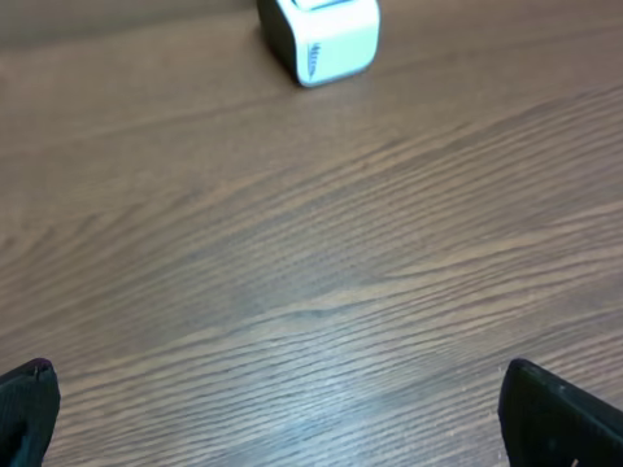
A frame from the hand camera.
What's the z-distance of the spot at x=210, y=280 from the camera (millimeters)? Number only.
291
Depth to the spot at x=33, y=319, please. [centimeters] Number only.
26.3
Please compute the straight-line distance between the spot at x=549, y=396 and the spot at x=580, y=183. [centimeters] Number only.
35.0
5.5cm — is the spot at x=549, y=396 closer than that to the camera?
No
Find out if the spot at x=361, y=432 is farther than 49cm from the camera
No
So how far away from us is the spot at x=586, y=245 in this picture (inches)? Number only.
13.2
